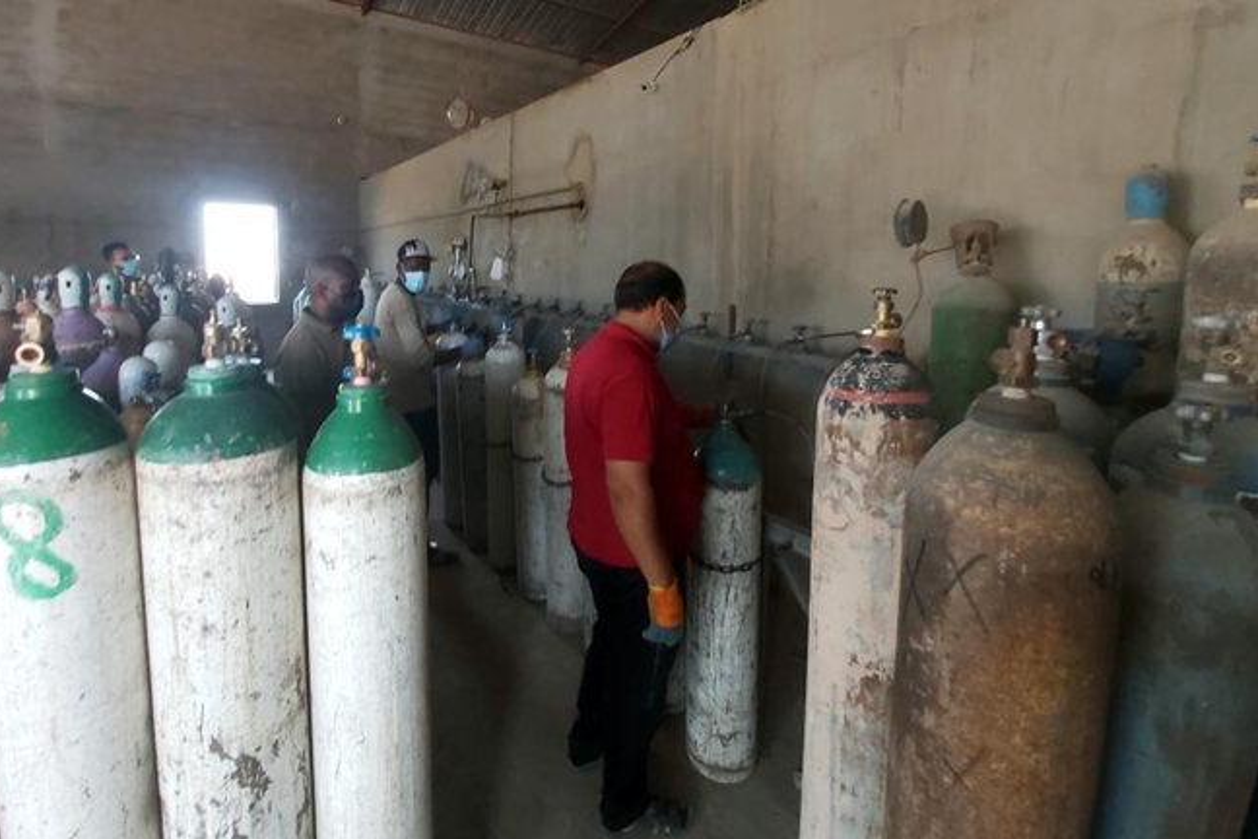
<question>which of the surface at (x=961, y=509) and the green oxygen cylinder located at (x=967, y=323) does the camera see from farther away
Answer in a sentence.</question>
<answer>The green oxygen cylinder located at (x=967, y=323) is deeper.</answer>
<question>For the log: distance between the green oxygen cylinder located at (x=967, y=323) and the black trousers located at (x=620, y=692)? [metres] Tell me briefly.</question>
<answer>Around 1.4 meters.</answer>
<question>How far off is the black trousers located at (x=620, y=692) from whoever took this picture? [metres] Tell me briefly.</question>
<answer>Approximately 2.8 meters.</answer>
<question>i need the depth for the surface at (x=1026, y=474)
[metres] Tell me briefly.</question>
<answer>Close to 1.5 meters.</answer>
